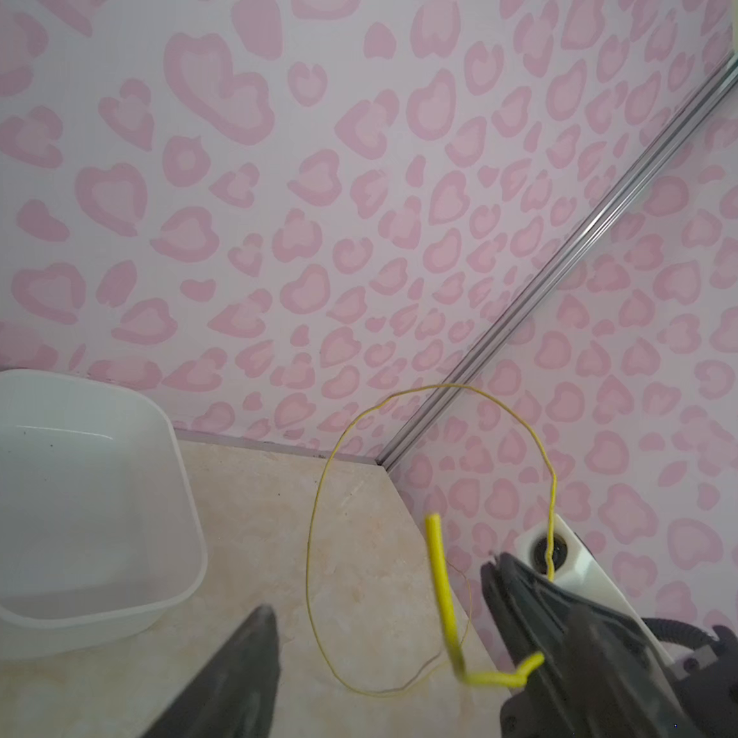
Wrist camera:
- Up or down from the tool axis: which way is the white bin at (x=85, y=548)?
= Down
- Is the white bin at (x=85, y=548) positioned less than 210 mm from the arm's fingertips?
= No
